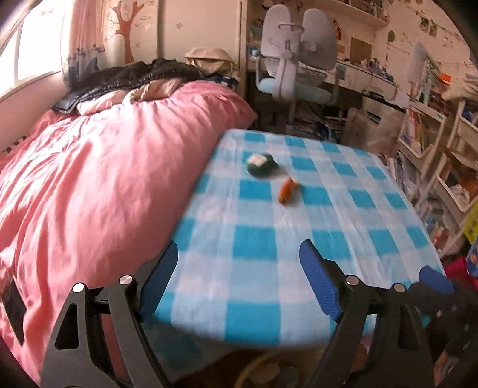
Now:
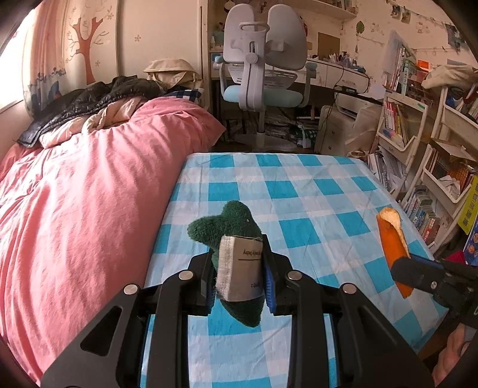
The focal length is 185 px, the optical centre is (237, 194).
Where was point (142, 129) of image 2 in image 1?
[185, 104]
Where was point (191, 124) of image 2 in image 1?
[228, 106]
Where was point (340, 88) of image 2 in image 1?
[368, 93]
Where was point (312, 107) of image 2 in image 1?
[341, 109]
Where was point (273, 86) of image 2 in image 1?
[304, 82]
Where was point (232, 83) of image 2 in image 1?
[267, 75]
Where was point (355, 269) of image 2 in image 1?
[360, 231]
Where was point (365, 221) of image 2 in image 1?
[372, 200]
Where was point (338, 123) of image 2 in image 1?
[363, 126]
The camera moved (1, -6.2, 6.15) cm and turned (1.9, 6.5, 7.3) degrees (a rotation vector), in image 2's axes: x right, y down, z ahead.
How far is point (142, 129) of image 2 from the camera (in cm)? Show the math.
Same point in image 1: (185, 104)
Lens distortion: too large to triangulate
Depth ~ 45.1 cm
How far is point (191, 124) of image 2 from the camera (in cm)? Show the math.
Same point in image 1: (228, 106)
Lens distortion: too large to triangulate
Depth ~ 56.3 cm
